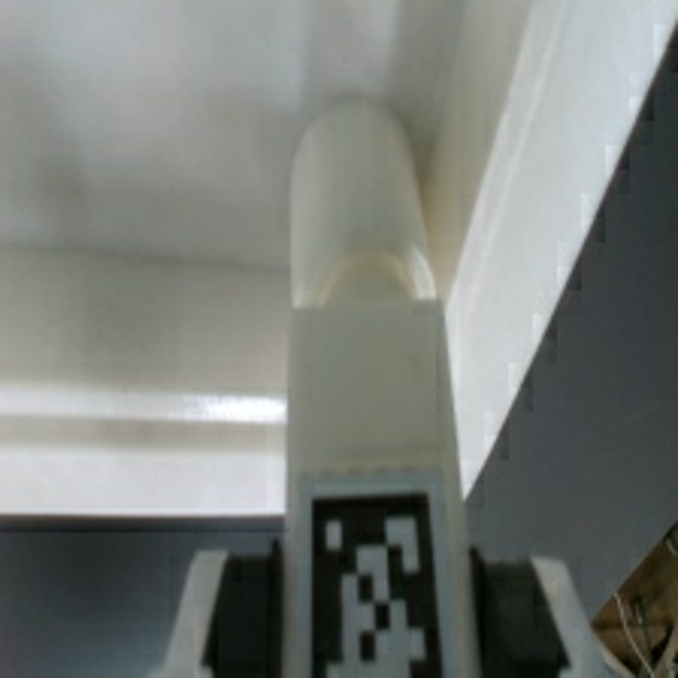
Give the pixel coordinates of the held leg.
Answer: column 370, row 364
